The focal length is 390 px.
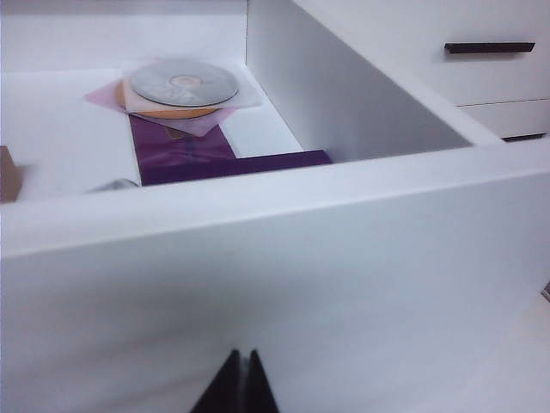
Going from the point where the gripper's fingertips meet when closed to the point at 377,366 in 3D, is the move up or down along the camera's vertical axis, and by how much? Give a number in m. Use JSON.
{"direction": "down", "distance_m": 0.042}

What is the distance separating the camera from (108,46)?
1.479 ft

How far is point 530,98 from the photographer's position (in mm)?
661

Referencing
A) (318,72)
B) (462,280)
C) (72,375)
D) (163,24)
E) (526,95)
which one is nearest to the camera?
(72,375)

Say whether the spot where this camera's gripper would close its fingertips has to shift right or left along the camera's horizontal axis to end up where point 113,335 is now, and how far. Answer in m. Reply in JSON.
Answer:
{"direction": "left", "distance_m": 0.041}

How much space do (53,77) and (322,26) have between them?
325mm

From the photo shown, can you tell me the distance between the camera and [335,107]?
0.302m

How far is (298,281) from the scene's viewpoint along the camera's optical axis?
0.427ft

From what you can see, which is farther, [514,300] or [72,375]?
[514,300]

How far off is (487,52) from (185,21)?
41.4 cm

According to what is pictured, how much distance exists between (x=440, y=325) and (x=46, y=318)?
0.165m

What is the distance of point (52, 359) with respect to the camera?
0.371 ft

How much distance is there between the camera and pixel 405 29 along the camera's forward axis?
504 millimetres

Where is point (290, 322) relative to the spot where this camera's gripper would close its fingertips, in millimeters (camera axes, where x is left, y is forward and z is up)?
(-12, 49, -4)

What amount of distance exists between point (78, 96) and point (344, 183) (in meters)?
0.399

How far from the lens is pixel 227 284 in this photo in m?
0.118

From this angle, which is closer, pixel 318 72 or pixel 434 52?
pixel 318 72

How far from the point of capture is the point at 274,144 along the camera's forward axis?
14.87 inches

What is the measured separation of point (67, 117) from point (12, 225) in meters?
0.345

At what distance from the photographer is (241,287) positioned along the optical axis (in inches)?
4.79

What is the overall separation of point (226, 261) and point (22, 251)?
4.8cm

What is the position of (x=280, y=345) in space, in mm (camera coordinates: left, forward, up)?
(1, 152, -54)

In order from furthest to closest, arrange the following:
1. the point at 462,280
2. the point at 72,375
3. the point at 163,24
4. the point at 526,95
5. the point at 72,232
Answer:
the point at 526,95 → the point at 163,24 → the point at 462,280 → the point at 72,375 → the point at 72,232

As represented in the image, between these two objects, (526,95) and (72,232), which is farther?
(526,95)

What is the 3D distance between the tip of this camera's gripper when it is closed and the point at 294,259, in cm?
3.6

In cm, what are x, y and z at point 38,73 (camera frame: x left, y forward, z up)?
(28.0, 44.8, 15.3)

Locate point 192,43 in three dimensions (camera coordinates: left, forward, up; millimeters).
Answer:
(108, 471, 197)
